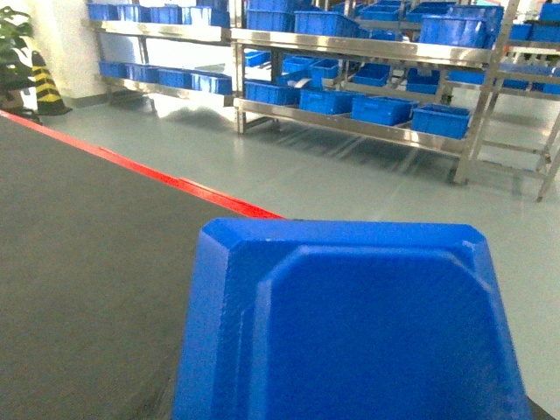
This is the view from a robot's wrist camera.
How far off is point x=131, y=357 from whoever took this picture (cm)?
About 31.3cm.

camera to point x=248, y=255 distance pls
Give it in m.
Roughly 0.073m.

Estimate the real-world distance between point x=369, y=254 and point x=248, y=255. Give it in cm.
Estimated: 2.4cm.

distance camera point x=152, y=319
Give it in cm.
Roughly 35.3cm from the viewpoint.

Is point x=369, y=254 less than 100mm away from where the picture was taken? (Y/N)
Y

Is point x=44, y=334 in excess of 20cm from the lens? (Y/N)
Y

